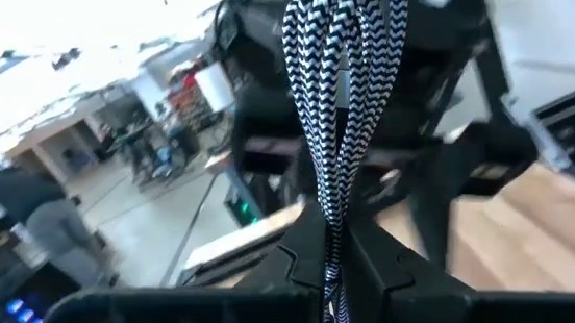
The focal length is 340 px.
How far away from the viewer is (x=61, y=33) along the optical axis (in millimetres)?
4031

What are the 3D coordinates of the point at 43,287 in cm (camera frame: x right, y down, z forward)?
(-208.8, 107.6, 293.7)

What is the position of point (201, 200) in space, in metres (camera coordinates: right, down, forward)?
(-0.977, 0.448, 3.895)

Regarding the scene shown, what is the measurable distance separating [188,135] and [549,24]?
15.507 ft

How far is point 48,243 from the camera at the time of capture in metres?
2.937

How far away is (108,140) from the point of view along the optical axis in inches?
205.68

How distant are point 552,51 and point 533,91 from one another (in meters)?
0.571

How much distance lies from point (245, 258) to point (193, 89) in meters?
4.798

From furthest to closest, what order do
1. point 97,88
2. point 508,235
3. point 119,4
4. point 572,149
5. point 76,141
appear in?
point 76,141, point 97,88, point 119,4, point 572,149, point 508,235

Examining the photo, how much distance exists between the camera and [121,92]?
500.7 centimetres

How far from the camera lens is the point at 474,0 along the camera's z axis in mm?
518

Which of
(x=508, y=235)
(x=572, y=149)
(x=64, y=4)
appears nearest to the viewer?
(x=508, y=235)

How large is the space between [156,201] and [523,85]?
4.357 meters

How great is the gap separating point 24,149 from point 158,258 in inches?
118.82

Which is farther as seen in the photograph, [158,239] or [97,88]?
[97,88]

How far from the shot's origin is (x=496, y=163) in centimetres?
20.4

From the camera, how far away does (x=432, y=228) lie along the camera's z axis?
18.0 cm

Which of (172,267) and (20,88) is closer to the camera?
(172,267)

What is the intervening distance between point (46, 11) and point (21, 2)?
0.745ft

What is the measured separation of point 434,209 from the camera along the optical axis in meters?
0.182

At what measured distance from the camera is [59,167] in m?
5.084

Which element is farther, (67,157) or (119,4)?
(67,157)

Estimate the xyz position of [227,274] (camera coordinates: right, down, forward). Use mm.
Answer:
(-124, 235, 702)
